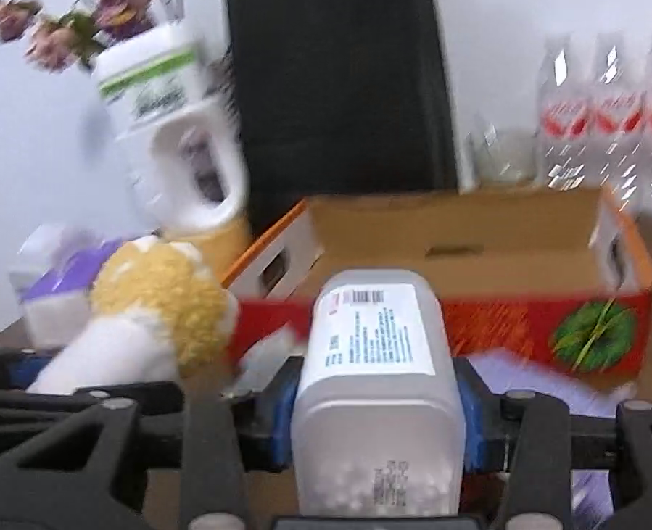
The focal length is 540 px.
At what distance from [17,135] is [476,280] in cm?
107.7

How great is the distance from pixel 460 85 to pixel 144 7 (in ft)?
1.32

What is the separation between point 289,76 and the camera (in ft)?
2.01

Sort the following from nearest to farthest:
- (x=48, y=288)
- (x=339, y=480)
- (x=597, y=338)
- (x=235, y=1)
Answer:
1. (x=339, y=480)
2. (x=597, y=338)
3. (x=48, y=288)
4. (x=235, y=1)

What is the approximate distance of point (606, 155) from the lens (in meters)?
0.54

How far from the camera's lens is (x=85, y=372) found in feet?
0.68

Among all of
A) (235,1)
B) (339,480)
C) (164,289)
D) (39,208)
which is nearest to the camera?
(339,480)

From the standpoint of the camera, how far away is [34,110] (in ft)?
3.31

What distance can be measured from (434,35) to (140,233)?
678 millimetres

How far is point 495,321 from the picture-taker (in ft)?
1.09

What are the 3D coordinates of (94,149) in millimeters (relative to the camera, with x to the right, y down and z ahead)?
(-456, -218, 972)

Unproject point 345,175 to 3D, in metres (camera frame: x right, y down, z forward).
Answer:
(0.022, -0.105, 0.629)

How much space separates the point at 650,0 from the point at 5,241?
59.40 inches

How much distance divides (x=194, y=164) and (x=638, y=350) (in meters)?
0.45

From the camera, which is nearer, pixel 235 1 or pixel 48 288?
pixel 48 288

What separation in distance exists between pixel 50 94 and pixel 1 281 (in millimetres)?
711

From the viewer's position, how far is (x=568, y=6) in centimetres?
52.8

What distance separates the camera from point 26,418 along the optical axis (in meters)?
0.14

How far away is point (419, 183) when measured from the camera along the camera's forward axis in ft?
1.93

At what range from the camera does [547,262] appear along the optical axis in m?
0.50

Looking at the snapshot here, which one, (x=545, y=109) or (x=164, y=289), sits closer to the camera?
(x=164, y=289)

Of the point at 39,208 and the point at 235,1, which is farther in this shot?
the point at 39,208

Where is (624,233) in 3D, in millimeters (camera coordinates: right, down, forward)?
(240, -24, 389)
